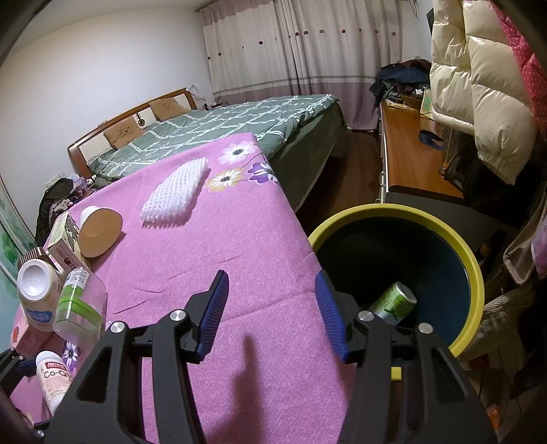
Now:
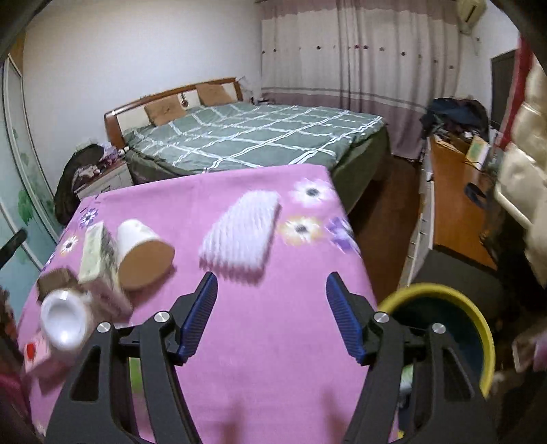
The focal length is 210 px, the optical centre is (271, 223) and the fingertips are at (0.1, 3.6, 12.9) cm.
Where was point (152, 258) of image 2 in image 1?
[104, 226]
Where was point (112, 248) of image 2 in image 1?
[76, 230]
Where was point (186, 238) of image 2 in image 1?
[134, 211]
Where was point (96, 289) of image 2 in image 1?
[61, 256]
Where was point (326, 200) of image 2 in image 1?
[248, 154]
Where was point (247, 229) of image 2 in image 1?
[177, 187]
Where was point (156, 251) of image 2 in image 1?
[106, 219]
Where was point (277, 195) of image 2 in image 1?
[205, 159]
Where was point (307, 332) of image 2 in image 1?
[222, 249]
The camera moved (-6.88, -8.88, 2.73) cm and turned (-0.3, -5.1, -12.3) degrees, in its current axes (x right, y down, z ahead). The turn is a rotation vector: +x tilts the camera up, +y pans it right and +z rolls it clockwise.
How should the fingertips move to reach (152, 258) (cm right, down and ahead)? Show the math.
Same point in image 1: (104, 226)
Lens distortion: too large to triangulate
Depth by eye ≈ 22.2 cm
Right of the camera ≈ -14.4 cm
Down from the camera ≈ 4.2 cm
From the fingertips = (right, down, depth) - fingertips = (-14.4, 4.2, 22.2) - (0.1, 3.6, 12.9) = (-14.5, 0.6, 9.3) cm
Is that point where the fingertips would close? no
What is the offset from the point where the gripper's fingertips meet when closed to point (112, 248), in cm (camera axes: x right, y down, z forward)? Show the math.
Same point in image 1: (76, 230)
Lens distortion: too large to triangulate
Depth by eye ≈ 21.5 cm
Right of the camera ≈ -20.8 cm
Down from the camera ≈ 3.2 cm
From the fingertips = (right, down, depth) - fingertips = (-20.8, 3.2, 21.5) - (0.1, 3.6, 12.9) = (-20.9, -0.4, 8.6) cm
Is that point where the fingertips would close? no
